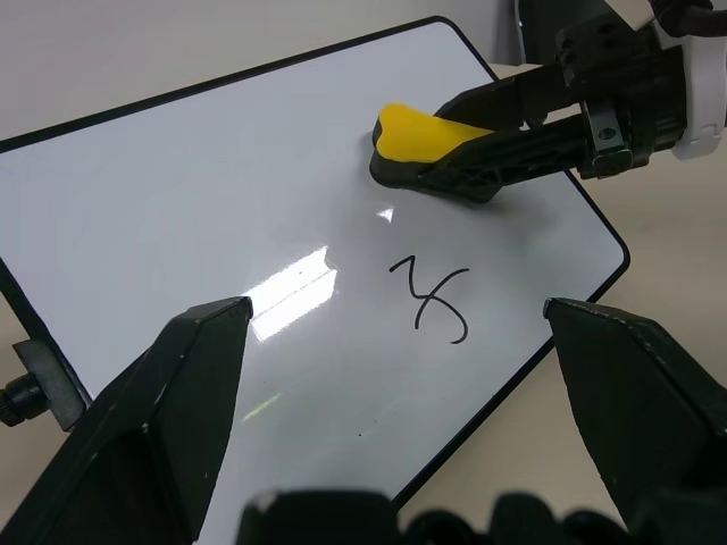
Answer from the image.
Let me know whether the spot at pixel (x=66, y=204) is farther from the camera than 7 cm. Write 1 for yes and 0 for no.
1

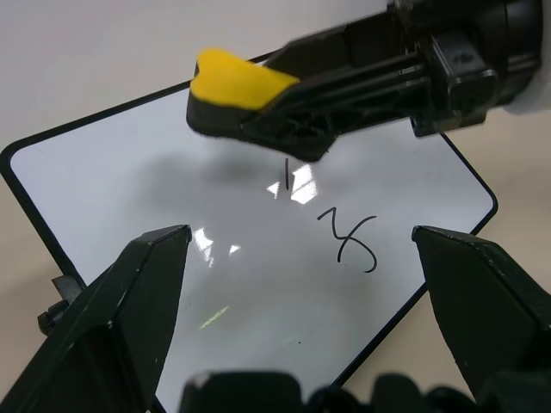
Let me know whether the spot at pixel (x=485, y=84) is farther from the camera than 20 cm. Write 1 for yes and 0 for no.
0

